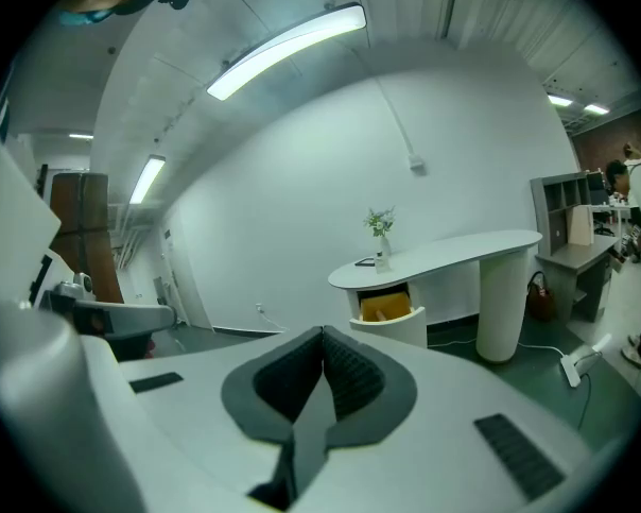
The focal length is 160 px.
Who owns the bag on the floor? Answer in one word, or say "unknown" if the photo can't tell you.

Unknown

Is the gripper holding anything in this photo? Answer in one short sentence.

No, the gripper does not appear to be holding anything.

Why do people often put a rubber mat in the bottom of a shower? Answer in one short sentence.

It helps keep them from slipping on the wet surface.

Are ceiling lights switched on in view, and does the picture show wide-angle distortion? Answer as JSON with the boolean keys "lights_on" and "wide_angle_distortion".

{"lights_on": true, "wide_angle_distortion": true}

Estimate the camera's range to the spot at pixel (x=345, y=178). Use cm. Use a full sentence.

The depth of the spot at pixel (x=345, y=178) is 113.1 cm.

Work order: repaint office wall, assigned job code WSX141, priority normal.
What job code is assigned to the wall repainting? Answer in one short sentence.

The job code is WSX141.

